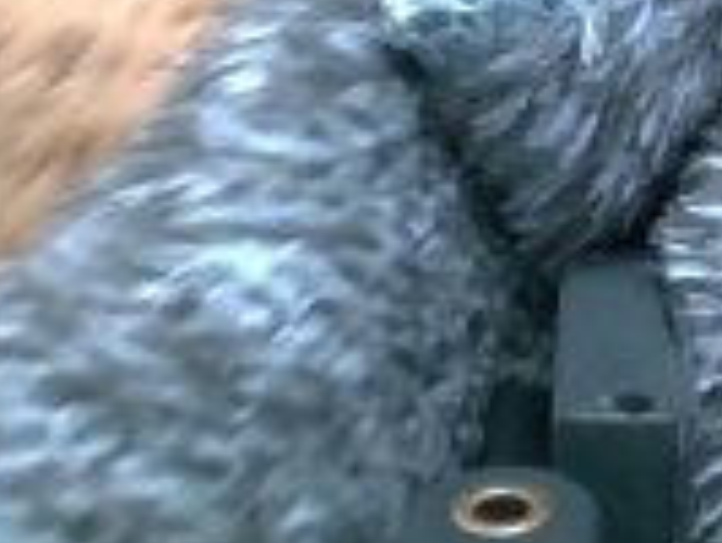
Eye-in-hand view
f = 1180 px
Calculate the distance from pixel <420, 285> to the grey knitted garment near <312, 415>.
Around 1.6 cm, point to point.
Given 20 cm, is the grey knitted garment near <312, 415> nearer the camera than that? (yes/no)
yes
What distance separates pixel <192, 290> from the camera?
9.2 cm from the camera.
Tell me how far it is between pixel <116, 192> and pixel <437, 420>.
About 3.1 cm.
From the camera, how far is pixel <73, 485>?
Around 8.3 cm.
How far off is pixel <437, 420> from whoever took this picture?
9.8 cm.
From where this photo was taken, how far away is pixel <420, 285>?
Around 10.0 cm.
